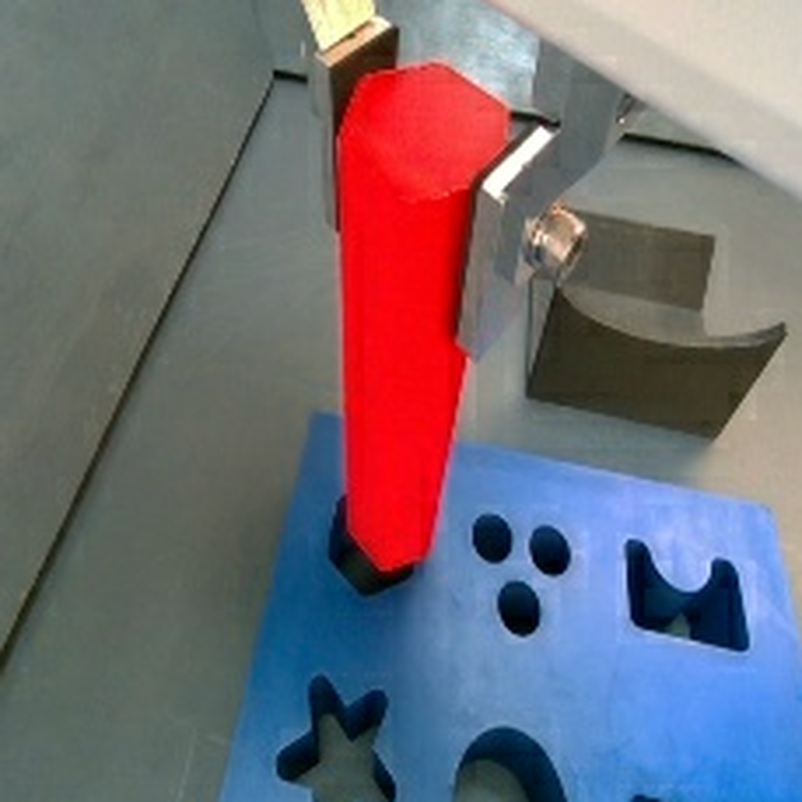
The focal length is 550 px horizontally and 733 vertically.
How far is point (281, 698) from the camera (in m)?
0.219
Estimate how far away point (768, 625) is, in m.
0.235
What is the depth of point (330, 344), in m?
0.370
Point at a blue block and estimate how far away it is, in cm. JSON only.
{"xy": [614, 642], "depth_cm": 23.0}
